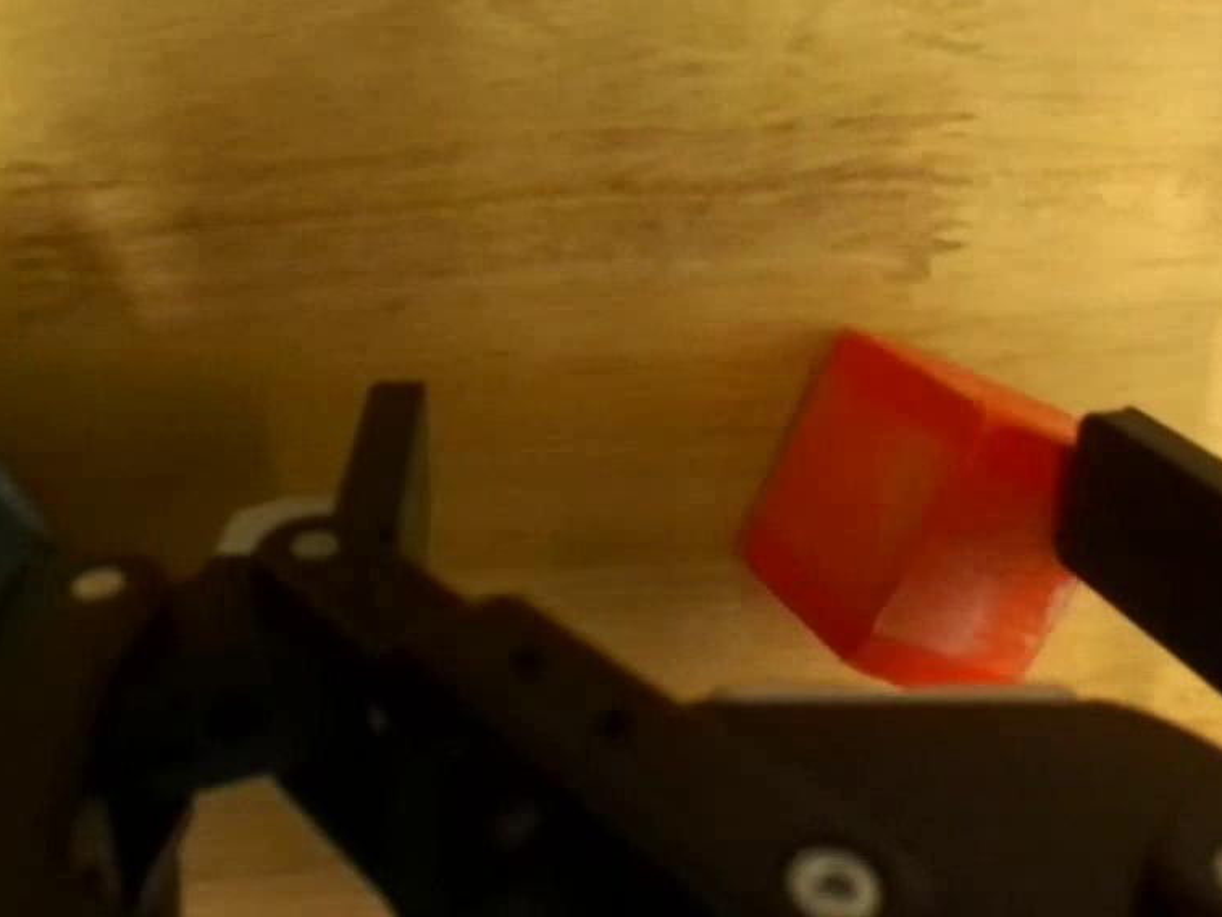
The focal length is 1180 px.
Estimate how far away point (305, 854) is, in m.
0.186
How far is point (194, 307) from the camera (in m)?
0.165
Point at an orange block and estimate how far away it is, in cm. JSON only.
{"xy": [903, 523], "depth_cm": 15.6}
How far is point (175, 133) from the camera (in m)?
0.159
